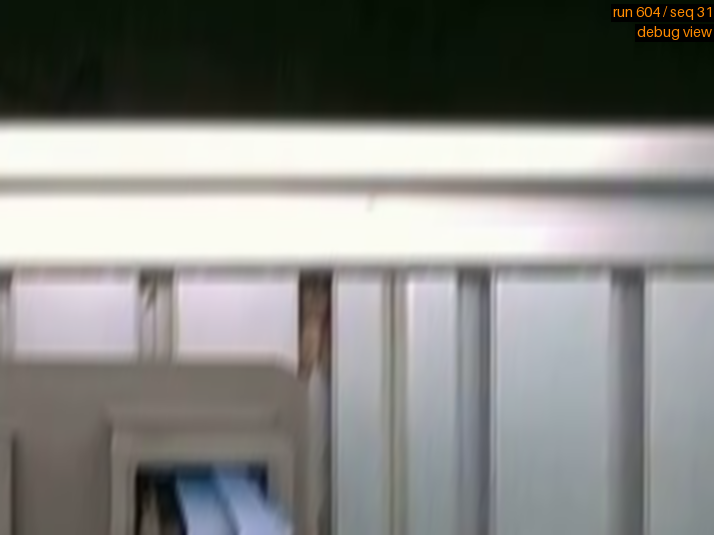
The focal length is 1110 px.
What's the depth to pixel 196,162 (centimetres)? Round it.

27 centimetres.

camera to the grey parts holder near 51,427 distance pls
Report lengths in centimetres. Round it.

26 centimetres.

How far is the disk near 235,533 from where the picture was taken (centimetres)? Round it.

18 centimetres.

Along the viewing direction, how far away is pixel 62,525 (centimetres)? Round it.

26 centimetres.

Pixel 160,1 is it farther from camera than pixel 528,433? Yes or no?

Yes.

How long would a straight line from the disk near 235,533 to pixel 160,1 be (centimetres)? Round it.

98 centimetres.

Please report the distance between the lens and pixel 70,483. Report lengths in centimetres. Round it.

26 centimetres.

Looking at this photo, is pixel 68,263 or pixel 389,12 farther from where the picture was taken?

Pixel 389,12.

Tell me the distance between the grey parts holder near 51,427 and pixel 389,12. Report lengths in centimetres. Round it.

93 centimetres.

